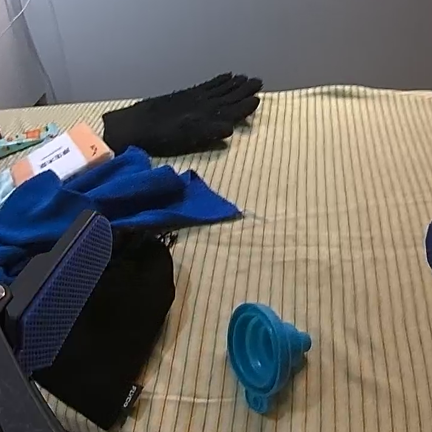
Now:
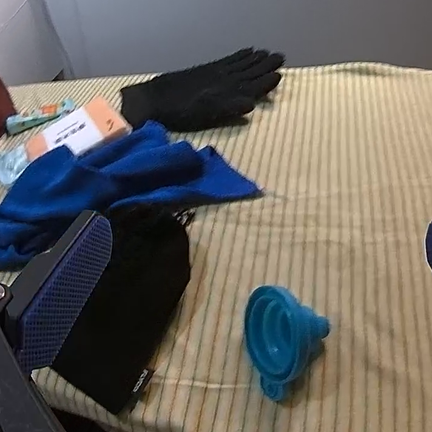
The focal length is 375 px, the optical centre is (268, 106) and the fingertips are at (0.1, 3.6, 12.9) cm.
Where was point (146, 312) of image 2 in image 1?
[135, 328]
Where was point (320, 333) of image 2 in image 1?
[302, 348]
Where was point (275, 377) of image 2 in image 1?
[259, 391]
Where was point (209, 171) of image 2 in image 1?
[190, 194]
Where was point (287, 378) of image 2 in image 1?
[270, 391]
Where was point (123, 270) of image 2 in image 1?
[110, 289]
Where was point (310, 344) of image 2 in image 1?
[292, 359]
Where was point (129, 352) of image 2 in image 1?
[118, 368]
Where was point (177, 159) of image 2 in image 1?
[159, 183]
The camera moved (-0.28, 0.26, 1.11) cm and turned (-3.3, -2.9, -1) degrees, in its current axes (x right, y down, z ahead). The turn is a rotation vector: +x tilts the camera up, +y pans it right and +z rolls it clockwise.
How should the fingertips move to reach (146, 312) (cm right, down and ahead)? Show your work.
Same point in image 1: (135, 328)
Lens distortion: too large to triangulate
Depth: about 21.5 cm
Right of the camera: about -8.2 cm
Down from the camera: about 13.8 cm
Offset = (right, down, depth) - fingertips = (-8.2, 13.8, 21.5) - (0.1, 3.6, 12.9) = (-8.3, 10.2, 8.6) cm
Between the fingers? no
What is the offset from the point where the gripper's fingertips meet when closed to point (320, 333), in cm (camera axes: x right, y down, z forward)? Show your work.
Same point in image 1: (302, 348)
Lens distortion: too large to triangulate
Depth: about 19.8 cm
Right of the camera: about 3.2 cm
Down from the camera: about 13.9 cm
Offset = (right, down, depth) - fingertips = (3.2, 13.9, 19.8) - (0.1, 3.6, 12.9) = (3.1, 10.3, 6.9) cm
Between the fingers? no
